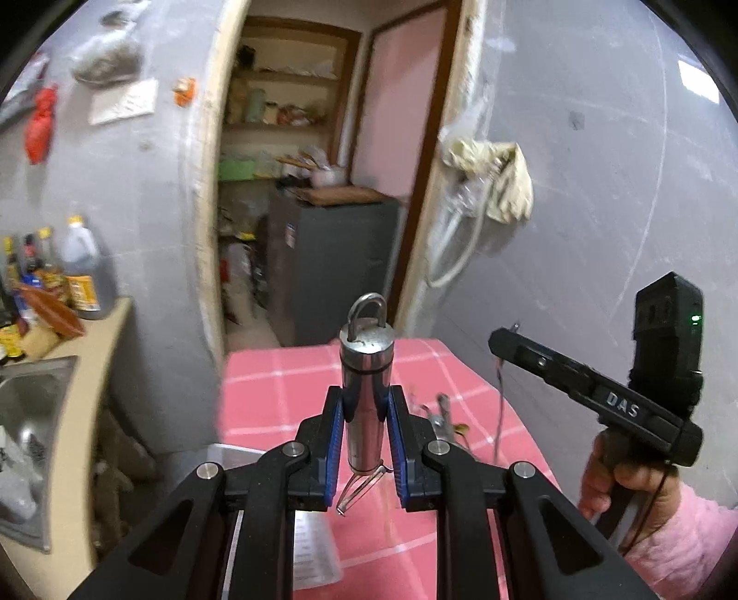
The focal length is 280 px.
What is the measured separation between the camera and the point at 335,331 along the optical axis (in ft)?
4.92

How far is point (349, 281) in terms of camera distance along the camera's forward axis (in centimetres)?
135.2

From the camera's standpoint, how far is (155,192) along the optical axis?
1.564ft

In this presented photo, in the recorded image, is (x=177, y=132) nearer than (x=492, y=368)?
Yes

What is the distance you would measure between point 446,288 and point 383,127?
3.268 feet

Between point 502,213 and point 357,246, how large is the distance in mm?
704

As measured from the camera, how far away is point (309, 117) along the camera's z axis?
1564 millimetres

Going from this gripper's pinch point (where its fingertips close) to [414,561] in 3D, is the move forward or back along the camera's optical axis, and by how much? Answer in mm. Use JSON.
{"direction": "forward", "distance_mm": 114}

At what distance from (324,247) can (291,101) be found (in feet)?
4.20

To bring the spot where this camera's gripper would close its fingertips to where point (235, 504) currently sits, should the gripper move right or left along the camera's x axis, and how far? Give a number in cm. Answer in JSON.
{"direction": "left", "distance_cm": 3.6}

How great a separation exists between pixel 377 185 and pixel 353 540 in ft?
5.16

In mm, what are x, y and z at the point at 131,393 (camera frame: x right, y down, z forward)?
(-785, 240, 696)

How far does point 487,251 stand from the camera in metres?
0.86

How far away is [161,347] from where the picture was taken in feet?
2.25

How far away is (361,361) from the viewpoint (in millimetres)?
95

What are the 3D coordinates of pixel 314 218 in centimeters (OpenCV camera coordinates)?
(-20.1, -41.7, 108.6)

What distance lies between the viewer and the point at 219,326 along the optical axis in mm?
783

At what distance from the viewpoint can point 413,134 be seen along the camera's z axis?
1.11 m

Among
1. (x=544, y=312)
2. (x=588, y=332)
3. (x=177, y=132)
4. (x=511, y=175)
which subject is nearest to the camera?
(x=177, y=132)

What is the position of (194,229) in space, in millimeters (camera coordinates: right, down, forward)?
(-419, -228, 584)

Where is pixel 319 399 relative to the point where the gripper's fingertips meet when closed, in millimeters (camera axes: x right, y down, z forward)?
(-72, 91, 313)

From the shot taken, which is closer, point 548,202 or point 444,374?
point 444,374

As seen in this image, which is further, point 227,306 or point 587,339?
point 227,306

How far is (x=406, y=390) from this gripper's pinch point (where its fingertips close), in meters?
0.38

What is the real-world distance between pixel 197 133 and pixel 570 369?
0.74 metres

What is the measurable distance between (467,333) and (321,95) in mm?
1868

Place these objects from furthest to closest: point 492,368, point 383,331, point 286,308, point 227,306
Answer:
point 227,306
point 286,308
point 492,368
point 383,331
